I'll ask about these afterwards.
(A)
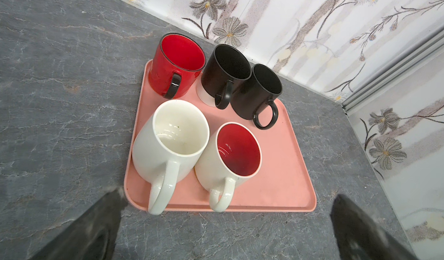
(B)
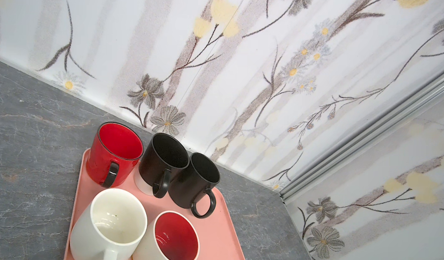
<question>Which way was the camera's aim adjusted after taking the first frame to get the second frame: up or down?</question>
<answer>up</answer>
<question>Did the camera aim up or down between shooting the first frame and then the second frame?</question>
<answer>up</answer>
